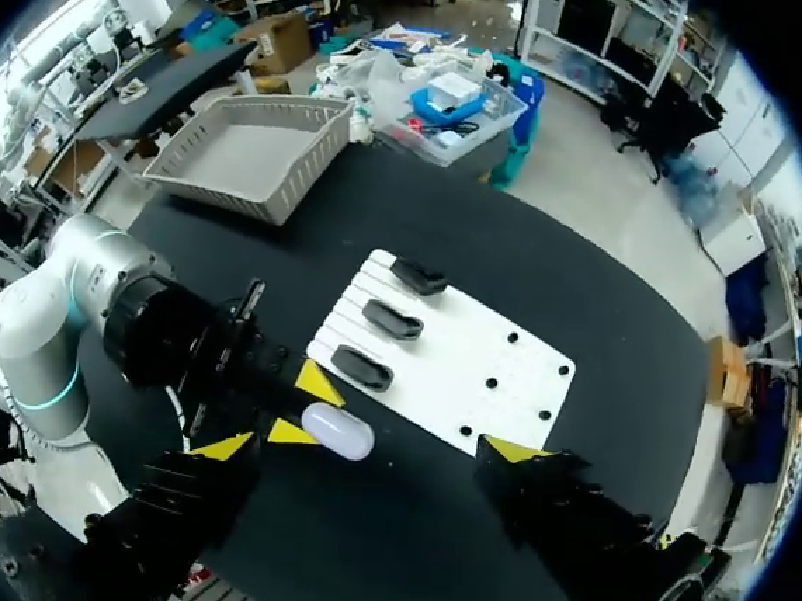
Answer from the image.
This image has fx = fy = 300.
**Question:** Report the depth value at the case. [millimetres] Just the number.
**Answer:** 176

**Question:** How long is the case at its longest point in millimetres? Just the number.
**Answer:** 50

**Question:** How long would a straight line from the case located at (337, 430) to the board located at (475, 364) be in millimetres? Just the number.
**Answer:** 203

